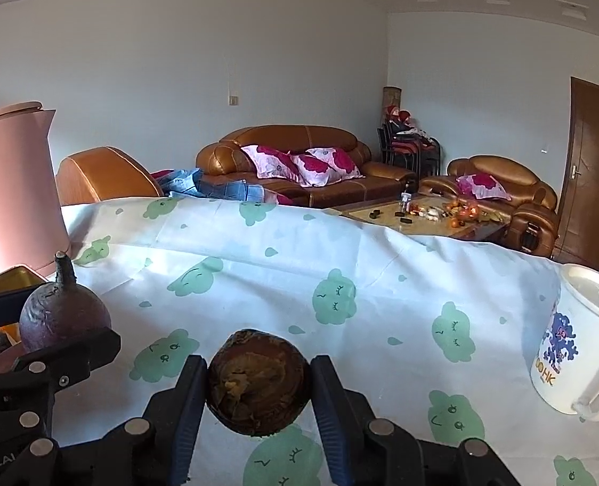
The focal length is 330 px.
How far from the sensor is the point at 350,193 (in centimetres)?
265.2

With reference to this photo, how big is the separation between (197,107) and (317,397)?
2.864 meters

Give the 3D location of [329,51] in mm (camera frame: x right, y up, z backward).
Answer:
(409, 2241, -3356)

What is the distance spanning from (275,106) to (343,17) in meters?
1.692

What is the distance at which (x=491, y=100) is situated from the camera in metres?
3.248

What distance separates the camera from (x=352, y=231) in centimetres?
34.9

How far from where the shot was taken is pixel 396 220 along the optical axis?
5.576 feet

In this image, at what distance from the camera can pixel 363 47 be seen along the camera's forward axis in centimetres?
371.0

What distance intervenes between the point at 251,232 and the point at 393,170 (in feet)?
10.886

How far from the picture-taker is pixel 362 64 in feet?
12.403

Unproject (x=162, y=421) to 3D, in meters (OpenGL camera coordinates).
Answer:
(-0.035, -0.046, -0.070)

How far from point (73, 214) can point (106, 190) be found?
2.706 feet

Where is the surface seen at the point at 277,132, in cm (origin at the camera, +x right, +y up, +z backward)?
(-17.8, 102.9, -291.0)

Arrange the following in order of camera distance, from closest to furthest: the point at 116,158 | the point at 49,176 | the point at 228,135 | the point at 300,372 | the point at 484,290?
the point at 300,372
the point at 484,290
the point at 49,176
the point at 116,158
the point at 228,135

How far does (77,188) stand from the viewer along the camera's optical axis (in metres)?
1.199

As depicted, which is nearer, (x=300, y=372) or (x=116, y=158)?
(x=300, y=372)

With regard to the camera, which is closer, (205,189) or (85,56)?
(205,189)

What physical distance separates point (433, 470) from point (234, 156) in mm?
2591

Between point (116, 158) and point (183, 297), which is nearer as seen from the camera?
point (183, 297)

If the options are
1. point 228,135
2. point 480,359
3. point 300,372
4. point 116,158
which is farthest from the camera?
point 228,135

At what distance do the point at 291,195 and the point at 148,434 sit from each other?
2207 mm

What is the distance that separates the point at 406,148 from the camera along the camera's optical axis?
3.681 meters

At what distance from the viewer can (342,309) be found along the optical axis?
302mm
